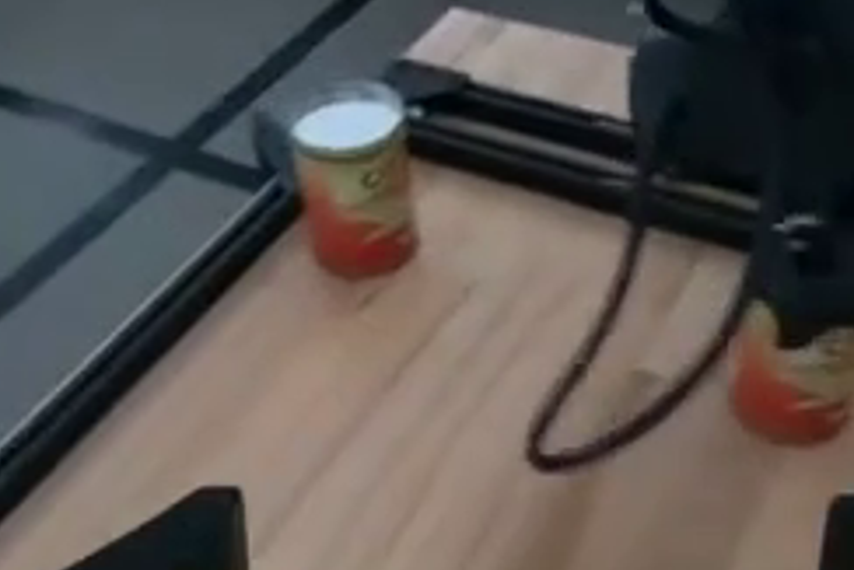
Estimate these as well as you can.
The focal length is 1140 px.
Input: length the orange can at (351, 127) please
Roughly is fine.
Output: Roughly 4 inches at its longest.
Input: How far is the orange can at (351, 127) from where the picture was taken? Roughly is fine.
Output: About 26 inches.
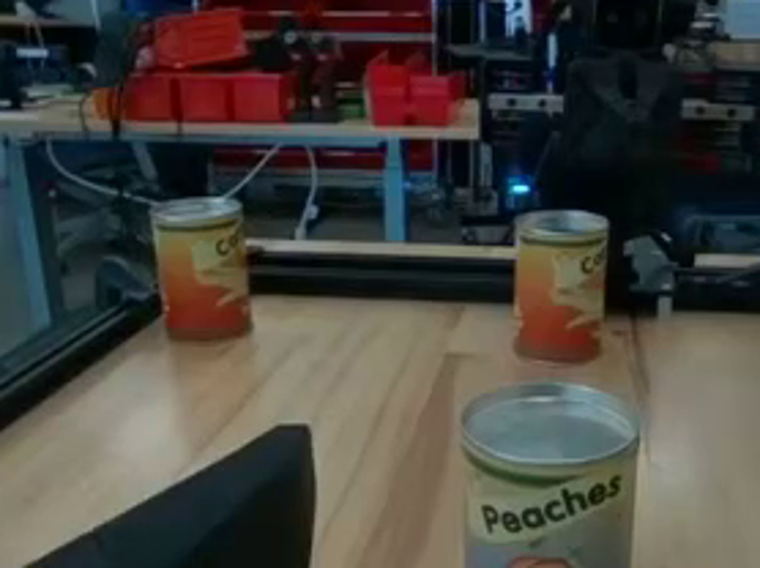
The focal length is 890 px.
Input: How far is the orange can at (198, 225) from where the picture was taken? Roughly is fine.
Output: About 26 inches.
